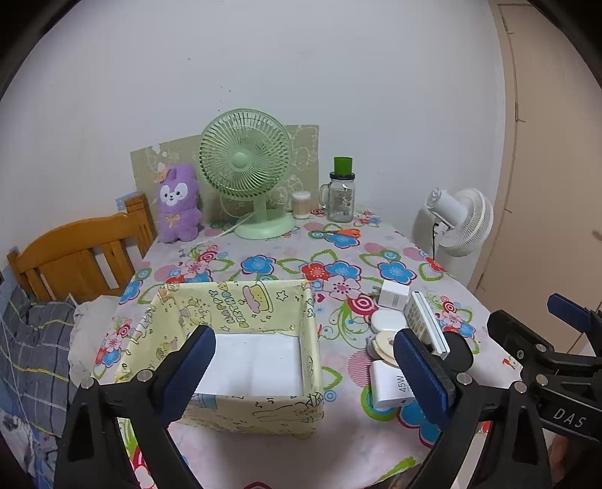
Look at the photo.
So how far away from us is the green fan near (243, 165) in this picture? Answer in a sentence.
The image puts the green fan near (243, 165) at a depth of 44.1 centimeters.
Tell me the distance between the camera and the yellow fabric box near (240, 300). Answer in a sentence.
The camera is separated from the yellow fabric box near (240, 300) by 27.8 centimeters.
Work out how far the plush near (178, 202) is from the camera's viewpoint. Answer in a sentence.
Along the camera's viewing axis, the plush near (178, 202) is 54.7 centimeters out.
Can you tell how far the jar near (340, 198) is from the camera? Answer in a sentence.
The jar near (340, 198) appears at a camera distance of 62.5 centimeters.
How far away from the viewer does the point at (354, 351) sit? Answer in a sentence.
The distance between the lens and the point at (354, 351) is 29.5 centimeters.
